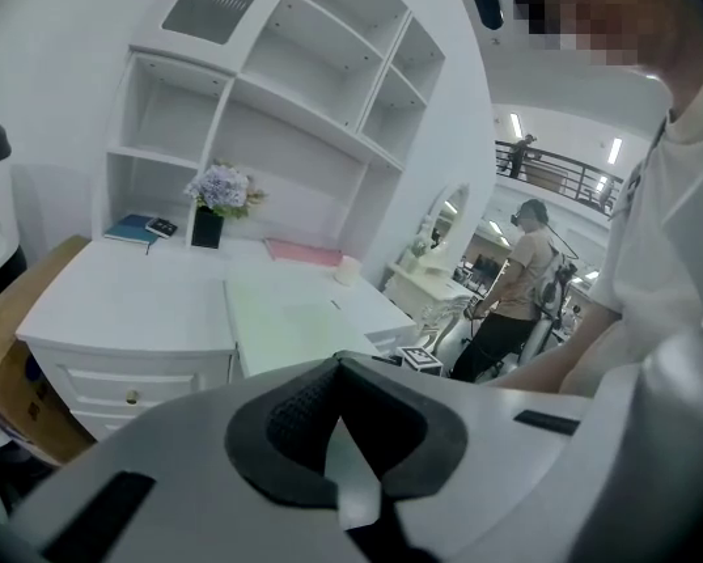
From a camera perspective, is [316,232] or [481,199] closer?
[316,232]

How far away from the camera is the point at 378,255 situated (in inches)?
51.13

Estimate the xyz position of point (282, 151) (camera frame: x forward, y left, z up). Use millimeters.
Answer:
(647, 268, 508)

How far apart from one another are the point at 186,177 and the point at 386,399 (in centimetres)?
81.5

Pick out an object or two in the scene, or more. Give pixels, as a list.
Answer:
- blue book (131, 229)

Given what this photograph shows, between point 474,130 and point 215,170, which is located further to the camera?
point 474,130

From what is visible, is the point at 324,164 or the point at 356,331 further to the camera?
the point at 324,164

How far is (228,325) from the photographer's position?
33.4cm

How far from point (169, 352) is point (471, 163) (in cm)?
207.0

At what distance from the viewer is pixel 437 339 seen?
6.292ft

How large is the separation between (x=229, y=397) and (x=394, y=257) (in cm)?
141.4

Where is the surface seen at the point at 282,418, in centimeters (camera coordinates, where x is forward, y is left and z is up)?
(6.6, 2.6, -5.3)

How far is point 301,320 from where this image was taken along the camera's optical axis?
362 millimetres

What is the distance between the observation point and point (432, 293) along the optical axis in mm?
1183

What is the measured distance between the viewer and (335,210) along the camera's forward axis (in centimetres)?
93.8

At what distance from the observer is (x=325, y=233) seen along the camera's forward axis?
976mm

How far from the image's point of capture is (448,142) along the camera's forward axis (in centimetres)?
108.3

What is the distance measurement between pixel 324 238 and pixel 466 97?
1.449m
